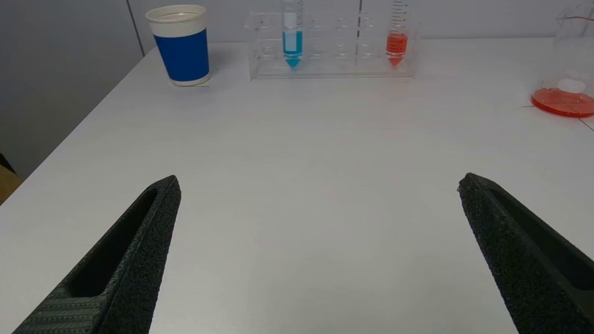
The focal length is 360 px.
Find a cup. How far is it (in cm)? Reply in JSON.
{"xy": [178, 21], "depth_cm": 44.3}
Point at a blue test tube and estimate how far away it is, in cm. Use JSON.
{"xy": [289, 51], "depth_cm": 51.4}
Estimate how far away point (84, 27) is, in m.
0.68
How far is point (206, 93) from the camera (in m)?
0.49
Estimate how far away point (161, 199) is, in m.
0.10
